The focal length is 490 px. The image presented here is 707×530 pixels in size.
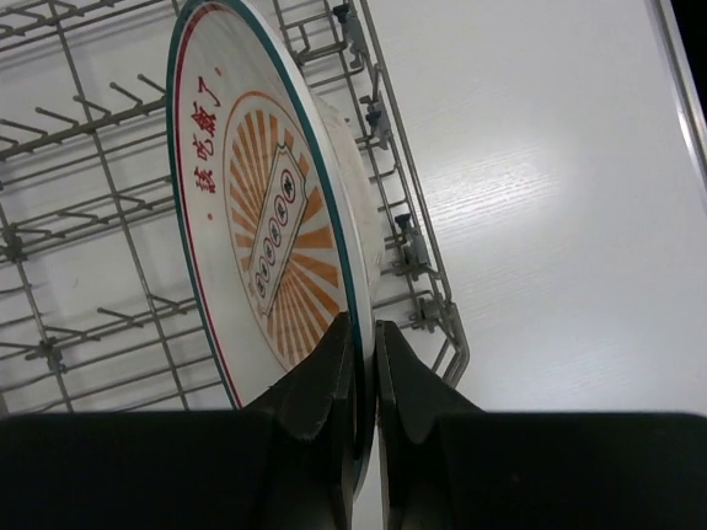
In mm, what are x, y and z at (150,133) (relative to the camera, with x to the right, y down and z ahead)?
(-199, -129, 479)

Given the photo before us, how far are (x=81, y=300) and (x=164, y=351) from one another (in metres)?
0.098

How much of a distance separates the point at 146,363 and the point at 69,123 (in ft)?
0.818

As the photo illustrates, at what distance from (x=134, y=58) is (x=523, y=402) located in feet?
1.702

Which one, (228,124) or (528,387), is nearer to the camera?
(228,124)

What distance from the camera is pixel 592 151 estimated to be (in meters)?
0.470

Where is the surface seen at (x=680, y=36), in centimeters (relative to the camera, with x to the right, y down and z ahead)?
(36.6, -25.6, 51.9)

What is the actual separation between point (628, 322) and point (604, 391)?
7.5cm

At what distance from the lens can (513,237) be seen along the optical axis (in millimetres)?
478

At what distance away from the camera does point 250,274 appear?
238 millimetres

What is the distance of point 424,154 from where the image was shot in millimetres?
473

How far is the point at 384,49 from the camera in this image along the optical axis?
47.2 centimetres

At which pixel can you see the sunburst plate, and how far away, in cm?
(266, 221), 20.1 cm

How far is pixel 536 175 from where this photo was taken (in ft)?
1.550

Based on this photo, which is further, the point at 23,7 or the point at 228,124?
the point at 23,7

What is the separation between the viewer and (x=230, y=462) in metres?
0.039

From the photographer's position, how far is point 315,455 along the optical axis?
0.067 meters

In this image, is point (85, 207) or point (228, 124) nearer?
point (228, 124)
